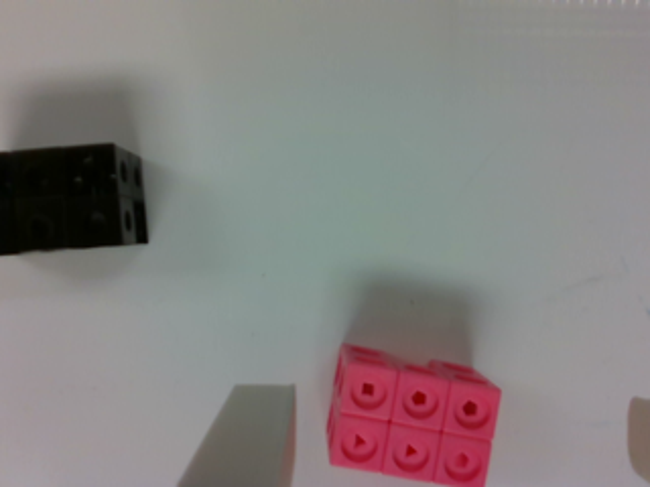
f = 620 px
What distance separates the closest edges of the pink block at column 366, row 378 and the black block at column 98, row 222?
~9.2 centimeters

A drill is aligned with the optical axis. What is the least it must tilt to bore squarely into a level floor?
~2 deg

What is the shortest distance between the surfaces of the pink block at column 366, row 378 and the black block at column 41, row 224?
~11.3 centimeters

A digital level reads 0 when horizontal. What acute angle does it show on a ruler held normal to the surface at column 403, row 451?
~84 deg

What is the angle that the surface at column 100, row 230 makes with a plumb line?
~84 deg

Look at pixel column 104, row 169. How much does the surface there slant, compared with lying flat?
~4 deg

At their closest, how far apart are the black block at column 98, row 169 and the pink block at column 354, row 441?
~11.5 centimeters

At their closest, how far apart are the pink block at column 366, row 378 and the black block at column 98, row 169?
~10.4 centimeters

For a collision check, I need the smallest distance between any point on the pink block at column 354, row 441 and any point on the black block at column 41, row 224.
~11.9 centimeters

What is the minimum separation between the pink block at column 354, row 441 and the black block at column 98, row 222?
~10.1 centimeters

